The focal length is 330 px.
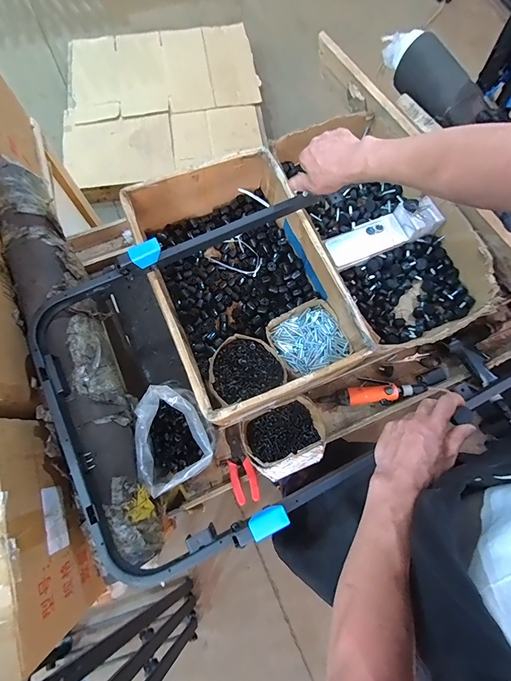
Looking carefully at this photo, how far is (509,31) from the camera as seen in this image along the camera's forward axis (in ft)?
2.268

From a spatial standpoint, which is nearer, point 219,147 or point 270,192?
point 270,192

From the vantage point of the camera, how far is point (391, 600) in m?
0.361

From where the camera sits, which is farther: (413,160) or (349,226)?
(349,226)

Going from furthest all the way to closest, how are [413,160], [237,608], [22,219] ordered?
1. [237,608]
2. [22,219]
3. [413,160]

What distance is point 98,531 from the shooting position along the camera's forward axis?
48.6cm

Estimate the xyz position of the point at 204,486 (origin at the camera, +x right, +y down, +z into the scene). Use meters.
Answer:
(-0.116, 0.332, 0.752)

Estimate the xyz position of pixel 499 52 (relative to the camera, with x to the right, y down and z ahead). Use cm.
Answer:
(55.0, -64.8, 74.7)

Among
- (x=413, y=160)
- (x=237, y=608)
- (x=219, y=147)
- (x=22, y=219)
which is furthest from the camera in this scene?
(x=219, y=147)

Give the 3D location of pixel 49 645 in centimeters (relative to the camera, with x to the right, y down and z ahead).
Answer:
(-30.0, 44.4, 48.3)

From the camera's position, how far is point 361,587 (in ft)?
1.209

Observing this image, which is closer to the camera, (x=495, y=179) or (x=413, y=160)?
(x=495, y=179)

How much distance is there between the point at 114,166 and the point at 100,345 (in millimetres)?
1413

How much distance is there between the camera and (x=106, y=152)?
5.452 feet

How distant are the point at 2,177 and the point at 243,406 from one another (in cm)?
67.9

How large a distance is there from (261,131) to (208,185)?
3.953ft

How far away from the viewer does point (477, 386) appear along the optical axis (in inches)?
31.08

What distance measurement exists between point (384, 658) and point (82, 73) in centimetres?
252.8

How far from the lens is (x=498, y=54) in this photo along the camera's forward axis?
2.454 ft

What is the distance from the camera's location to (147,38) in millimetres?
1903

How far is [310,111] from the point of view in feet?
6.454

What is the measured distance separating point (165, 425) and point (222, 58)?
6.777ft

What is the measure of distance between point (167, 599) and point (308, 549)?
666mm
